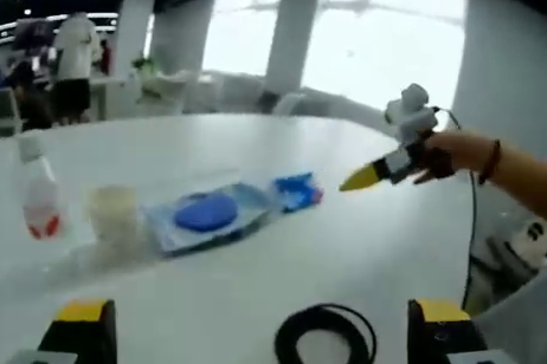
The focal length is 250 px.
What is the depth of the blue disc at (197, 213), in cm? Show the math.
Actual size ≈ 10.0 cm
Opposite edges: (175, 213), (237, 213)
Size in pixels = 237 - 175 = 62 px
Distance from the camera = focal length × actual size / size in pixels = 250 × 10.0 / 62 = 40.3 cm
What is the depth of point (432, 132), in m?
0.28
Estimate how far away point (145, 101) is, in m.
2.78
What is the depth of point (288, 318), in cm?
25.6
